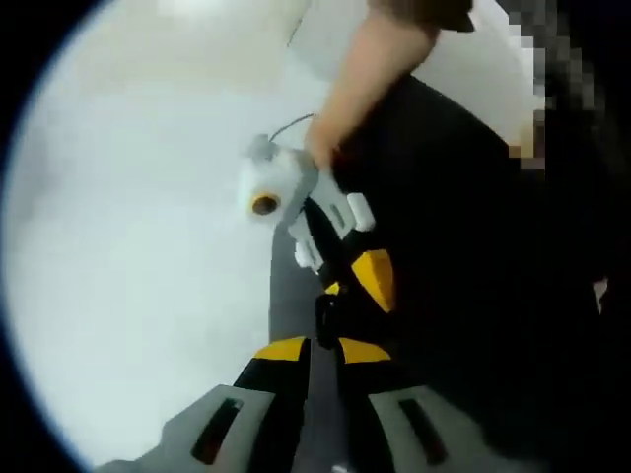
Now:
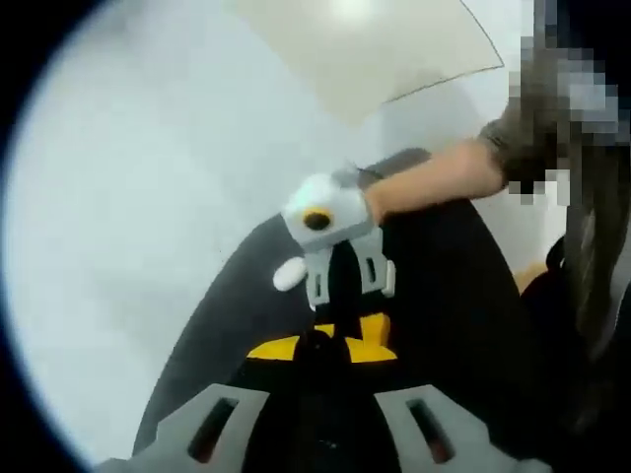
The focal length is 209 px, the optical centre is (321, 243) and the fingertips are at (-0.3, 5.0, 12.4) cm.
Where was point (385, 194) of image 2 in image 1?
[326, 127]
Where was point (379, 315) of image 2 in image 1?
[364, 256]
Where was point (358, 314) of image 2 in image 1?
[350, 259]
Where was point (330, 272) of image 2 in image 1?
[312, 234]
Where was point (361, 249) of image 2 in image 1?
[322, 199]
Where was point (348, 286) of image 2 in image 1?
[330, 239]
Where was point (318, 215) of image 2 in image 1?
[262, 199]
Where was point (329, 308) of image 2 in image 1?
[329, 266]
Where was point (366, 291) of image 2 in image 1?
[343, 237]
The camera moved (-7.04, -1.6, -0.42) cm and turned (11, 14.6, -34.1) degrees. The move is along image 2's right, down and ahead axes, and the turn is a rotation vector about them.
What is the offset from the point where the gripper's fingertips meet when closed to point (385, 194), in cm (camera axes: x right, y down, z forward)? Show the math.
Same point in image 1: (326, 127)
Lens distortion: large, but it has little effect on this depth
Without the rotation = (326, 127) rotated by (-11, -14.6, 34.1) degrees = (325, 180)
Shift in x = 325 − 385 = -60 px
Pixels from centre = 325 − 321 = 4 px
Depth = (focal length × move right − pixels from centre × move ahead) / shift = (209 × (-7.04) − 4 × (-0.42)) / (-60) = (-1471.36 − (-1.68)) / (-60) = -1469.68 / (-60) = 24.5 cm
Right of the camera ≈ 8.0 cm
Down from the camera ≈ -6.1 cm
From the fingertips = (right, down, depth) − fingertips = (8.0, -6.1, 24.5) − (-0.3, 5.0, 12.4) = (8.3, -11.1, 12.1) cm
Would closing now pinch that exact spot? no
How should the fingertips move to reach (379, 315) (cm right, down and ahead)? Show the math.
Same point in image 1: (364, 256)
Lens distortion: small
Without the rotation = (364, 256) rotated by (-11, -14.6, 34.1) degrees = (287, 302)
Shift in x = 287 − 379 = -92 px
Pixels from centre = 287 − 321 = -34 px
Depth = (focal length × move right − pixels from centre × move ahead) / shift = (209 × (-7.04) − (-34) × (-0.42)) / (-92) = (-1471.36 − 14.28) / (-92) = -1485.64 / (-92) = 16.1 cm
Right of the camera ≈ 4.8 cm
Down from the camera ≈ 6.0 cm
From the fingertips = (right, down, depth) − fingertips = (4.8, 6.0, 16.1) − (-0.3, 5.0, 12.4) = (5.1, 1.0, 3.7) cm
Would closing now pinch that exact spot? no
